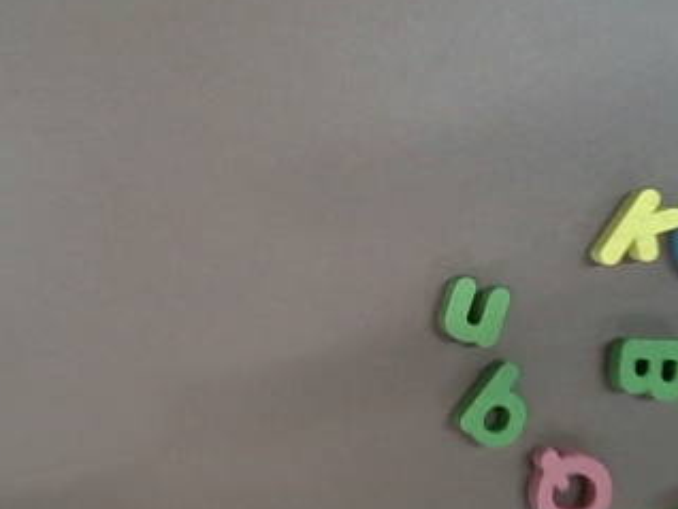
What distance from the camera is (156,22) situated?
0.305 meters

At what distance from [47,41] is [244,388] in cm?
15.0

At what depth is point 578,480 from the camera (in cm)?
35.3

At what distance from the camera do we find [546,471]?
1.122 feet

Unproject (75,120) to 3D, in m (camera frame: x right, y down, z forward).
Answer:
(-0.098, -0.050, 0.302)

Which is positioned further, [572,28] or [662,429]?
[662,429]

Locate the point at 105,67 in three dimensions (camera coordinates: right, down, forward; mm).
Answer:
(-86, -69, 303)

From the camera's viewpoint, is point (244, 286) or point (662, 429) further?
point (662, 429)

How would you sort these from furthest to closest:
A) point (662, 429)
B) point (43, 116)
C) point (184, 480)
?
point (662, 429)
point (184, 480)
point (43, 116)

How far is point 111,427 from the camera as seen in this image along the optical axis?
1.031 ft

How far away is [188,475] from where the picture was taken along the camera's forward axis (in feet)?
1.056

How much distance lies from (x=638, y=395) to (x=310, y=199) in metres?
0.161

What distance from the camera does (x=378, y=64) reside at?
0.322m

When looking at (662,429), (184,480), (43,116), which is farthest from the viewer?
(662,429)

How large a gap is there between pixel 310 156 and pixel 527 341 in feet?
0.381

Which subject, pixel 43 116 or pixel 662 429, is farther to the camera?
pixel 662 429

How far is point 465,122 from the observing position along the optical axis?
1.086ft

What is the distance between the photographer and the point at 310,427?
33.0 centimetres

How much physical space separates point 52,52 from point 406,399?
191 millimetres

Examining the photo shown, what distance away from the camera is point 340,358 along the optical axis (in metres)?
0.330

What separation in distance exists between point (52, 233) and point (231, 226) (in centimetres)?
6.8

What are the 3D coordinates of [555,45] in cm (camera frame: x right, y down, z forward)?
(8.2, -7.9, 33.5)

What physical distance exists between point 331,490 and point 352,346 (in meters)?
0.061
